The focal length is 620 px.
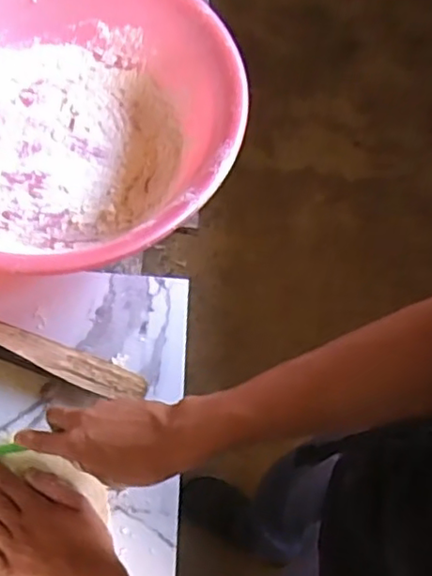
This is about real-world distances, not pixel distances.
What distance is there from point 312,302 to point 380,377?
129.9 centimetres

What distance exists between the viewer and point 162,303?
0.669 metres

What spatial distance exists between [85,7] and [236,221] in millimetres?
1048

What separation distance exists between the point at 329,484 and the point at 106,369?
243 mm

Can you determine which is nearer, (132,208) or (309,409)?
(309,409)

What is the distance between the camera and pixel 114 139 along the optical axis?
2.480 feet

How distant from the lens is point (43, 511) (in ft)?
1.732

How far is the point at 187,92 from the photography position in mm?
735

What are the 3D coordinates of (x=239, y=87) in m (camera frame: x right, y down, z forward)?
(0.021, -0.211, 0.667)

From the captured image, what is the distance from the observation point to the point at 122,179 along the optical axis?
73.9 centimetres

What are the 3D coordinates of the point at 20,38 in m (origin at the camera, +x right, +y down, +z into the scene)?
(-0.248, -0.315, 0.763)

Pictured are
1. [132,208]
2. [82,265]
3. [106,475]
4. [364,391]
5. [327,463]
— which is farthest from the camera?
[132,208]

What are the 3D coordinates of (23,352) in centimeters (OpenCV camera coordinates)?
(-19.1, 6.3, 59.2)

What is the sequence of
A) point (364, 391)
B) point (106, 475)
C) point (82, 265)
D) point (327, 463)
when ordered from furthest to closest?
point (327, 463) → point (82, 265) → point (106, 475) → point (364, 391)

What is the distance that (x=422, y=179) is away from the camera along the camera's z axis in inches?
76.81

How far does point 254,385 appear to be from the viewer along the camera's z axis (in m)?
0.466

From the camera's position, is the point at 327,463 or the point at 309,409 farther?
the point at 327,463

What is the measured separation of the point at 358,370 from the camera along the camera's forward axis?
438mm

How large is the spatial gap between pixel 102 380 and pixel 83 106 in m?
0.364

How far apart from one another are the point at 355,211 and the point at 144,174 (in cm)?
123.4

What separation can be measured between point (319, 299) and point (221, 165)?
1158 mm

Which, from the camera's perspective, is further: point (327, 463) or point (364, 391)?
point (327, 463)

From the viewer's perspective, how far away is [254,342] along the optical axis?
5.251 ft
